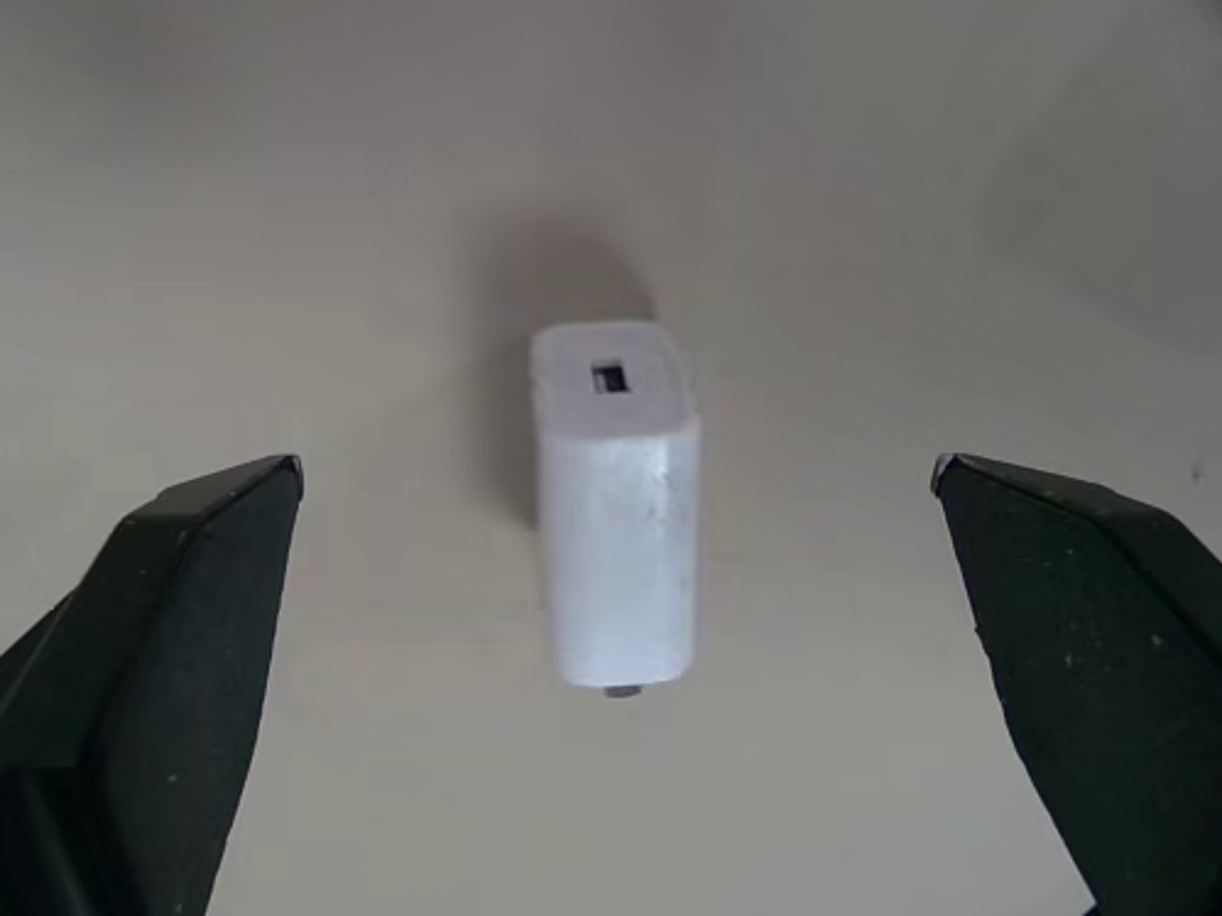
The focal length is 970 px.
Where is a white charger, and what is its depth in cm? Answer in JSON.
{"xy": [618, 508], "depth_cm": 12.9}
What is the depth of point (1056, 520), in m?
0.08
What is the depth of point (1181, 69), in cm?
14.0
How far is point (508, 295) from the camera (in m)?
0.15
